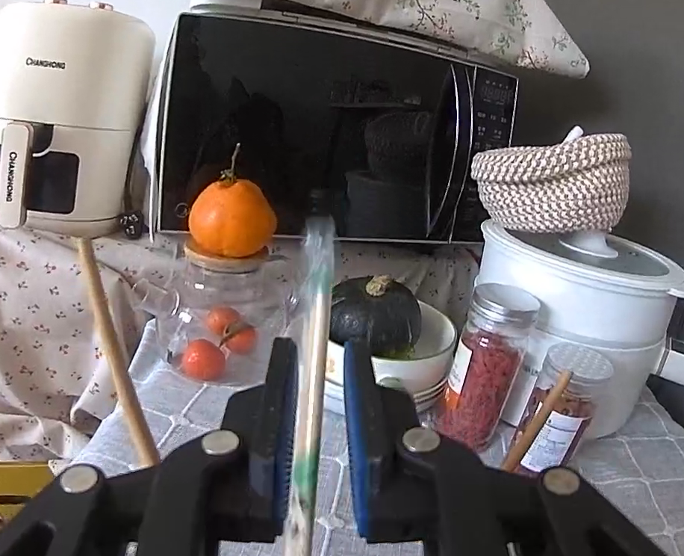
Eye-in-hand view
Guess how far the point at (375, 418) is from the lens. 8.4 centimeters
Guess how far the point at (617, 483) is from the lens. 33.5 centimeters
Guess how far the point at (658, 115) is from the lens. 50.8 centimeters
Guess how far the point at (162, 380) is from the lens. 41.1 centimeters
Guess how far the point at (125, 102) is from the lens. 48.6 centimeters
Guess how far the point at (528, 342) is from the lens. 36.1 centimeters
